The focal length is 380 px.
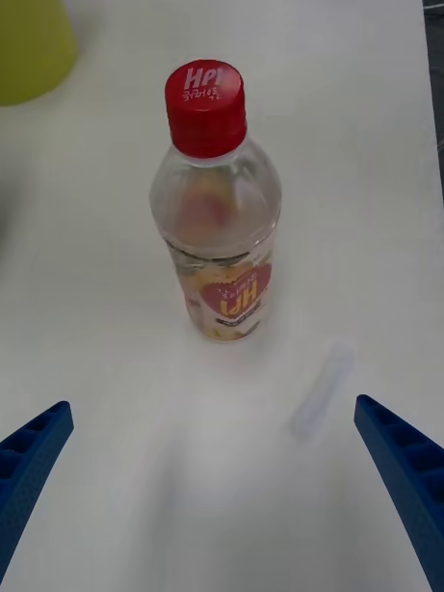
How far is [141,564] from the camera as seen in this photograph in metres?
0.255

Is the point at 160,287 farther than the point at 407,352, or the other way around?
the point at 160,287

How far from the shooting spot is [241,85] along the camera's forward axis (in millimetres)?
139

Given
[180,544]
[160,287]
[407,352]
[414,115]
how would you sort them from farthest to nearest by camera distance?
[414,115], [160,287], [407,352], [180,544]

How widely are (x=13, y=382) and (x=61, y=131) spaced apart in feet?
0.933

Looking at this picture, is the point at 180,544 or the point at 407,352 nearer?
the point at 180,544

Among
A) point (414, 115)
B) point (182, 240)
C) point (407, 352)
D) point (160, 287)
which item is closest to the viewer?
point (182, 240)

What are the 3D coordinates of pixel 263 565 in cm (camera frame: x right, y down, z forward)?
(2.8, 18.2, 25.1)

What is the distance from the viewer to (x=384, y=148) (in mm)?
392

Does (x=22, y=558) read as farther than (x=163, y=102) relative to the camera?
No

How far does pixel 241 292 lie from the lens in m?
0.233

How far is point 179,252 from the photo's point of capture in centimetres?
19.5

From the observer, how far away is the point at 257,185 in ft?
0.576

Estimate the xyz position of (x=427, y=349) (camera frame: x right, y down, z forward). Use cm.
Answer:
(16.6, 4.3, 30.5)

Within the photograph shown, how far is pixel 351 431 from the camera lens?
283 mm

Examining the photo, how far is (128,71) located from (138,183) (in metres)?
0.176

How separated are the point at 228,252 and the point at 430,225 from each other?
254 millimetres

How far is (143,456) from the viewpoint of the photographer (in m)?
0.284

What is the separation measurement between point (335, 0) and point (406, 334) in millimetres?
454

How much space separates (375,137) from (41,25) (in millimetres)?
377

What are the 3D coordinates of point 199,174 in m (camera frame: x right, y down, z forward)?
(-0.009, -0.052, 0.163)

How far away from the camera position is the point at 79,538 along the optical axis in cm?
26.4

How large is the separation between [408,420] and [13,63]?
0.525m
